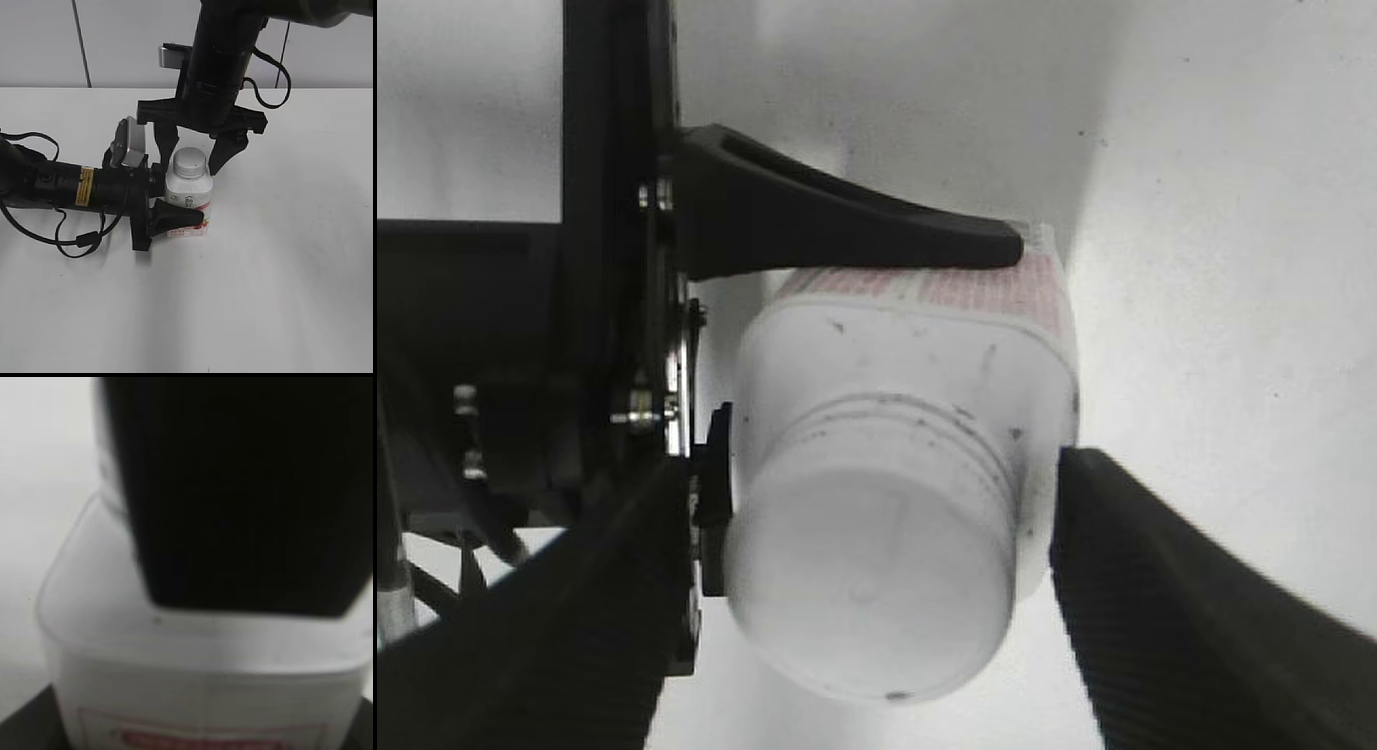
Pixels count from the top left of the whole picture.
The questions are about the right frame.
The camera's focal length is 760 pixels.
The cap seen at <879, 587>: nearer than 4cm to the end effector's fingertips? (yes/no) Yes
